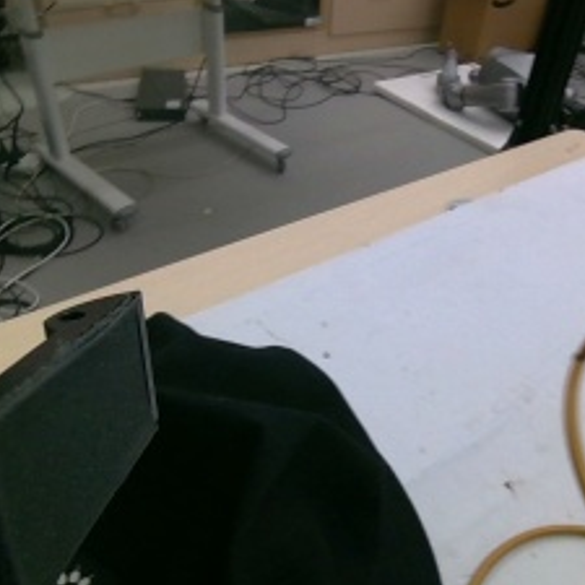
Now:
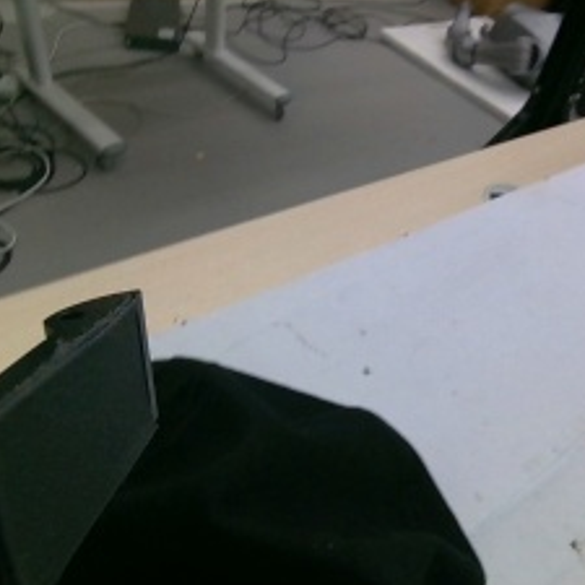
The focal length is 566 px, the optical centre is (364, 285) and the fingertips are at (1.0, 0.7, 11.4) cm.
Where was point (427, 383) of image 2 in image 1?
[380, 362]
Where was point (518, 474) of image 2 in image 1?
[460, 431]
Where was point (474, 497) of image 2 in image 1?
[418, 451]
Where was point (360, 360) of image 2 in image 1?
[320, 346]
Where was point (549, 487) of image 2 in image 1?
[488, 440]
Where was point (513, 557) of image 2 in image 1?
[452, 496]
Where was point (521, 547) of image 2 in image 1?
[459, 488]
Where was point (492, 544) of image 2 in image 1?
[432, 487]
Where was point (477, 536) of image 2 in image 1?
[418, 482]
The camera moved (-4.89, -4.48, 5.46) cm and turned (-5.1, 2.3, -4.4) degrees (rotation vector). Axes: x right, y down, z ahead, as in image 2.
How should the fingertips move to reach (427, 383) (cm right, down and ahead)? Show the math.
Match in image 1: (380, 362)
Lens distortion: small
With the camera's turn undone = (380, 362) rotated by (5.1, -2.3, 4.4) degrees = (353, 311)
Parallax in x = 353 - 427 = -74 px
Pixels from centre = 353 - 364 = -11 px
Depth = (focal length × move right - pixels from centre × move ahead) / parallax = (566 × (-4.89) - (-11) × 5.46) / (-74) = (-2767.74 - (-60.06)) / (-74) = -2707.68 / (-74) = 36.6 cm
Right of the camera = (x - centre x) × depth / focal length = (427 - 364) × 36.6 / 566 = 4.1 cm
Down from the camera = (y - centre y) × depth / focal length = (383 - 285) × 36.6 / 566 = 6.3 cm
From the fingertips = (right, down, depth) - fingertips = (4.1, 6.3, 36.6) - (1.0, 0.7, 11.4) = (3.1, 5.6, 25.2) cm
If I closed now, would that point be between the fingertips? no
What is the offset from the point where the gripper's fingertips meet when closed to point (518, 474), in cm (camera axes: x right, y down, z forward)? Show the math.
Match in image 1: (460, 431)
Lens distortion: small
With the camera's turn undone = (460, 431) rotated by (5.1, -2.3, 4.4) degrees = (426, 384)
Parallax in x = 426 - 518 = -92 px
Pixels from centre = 426 - 364 = 62 px
Depth = (focal length × move right - pixels from centre × move ahead) / parallax = (566 × (-4.89) - 62 × 5.46) / (-92) = (-2767.74 - 338.52) / (-92) = -3106.26 / (-92) = 33.8 cm
Right of the camera = (x - centre x) × depth / focal length = (518 - 364) × 33.8 / 566 = 9.2 cm
Down from the camera = (y - centre y) × depth / focal length = (474 - 285) × 33.8 / 566 = 11.3 cm
From the fingertips = (right, down, depth) - fingertips = (9.2, 11.3, 33.8) - (1.0, 0.7, 11.4) = (8.2, 10.6, 22.4) cm
If I closed now, would that point be between the fingertips? no
